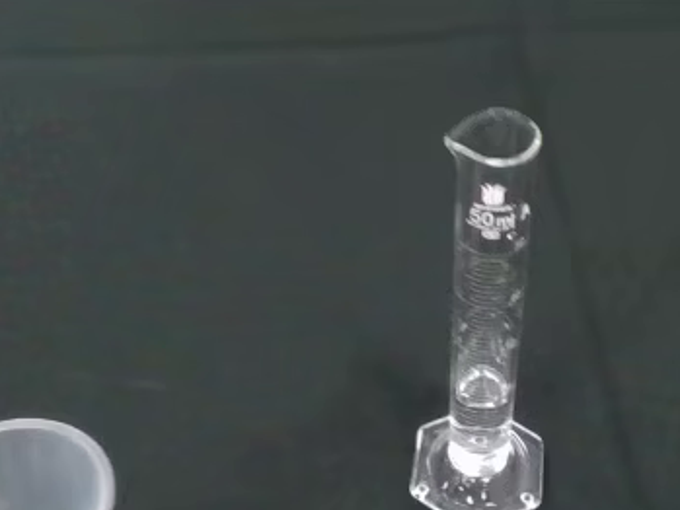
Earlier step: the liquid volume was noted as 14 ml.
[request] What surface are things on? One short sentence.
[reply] They are on a dark, plain surface with faint creases.
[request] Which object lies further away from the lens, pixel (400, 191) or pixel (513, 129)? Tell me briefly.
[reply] Probably pixel (400, 191).
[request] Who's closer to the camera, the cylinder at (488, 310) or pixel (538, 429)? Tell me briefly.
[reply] It's the cylinder at (488, 310).
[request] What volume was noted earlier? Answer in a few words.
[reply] 14 ml
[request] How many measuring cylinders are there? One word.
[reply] One
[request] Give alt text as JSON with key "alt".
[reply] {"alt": "A clear glass measuring cylinder on a dark surface, with part of a pale round container at the lower left"}
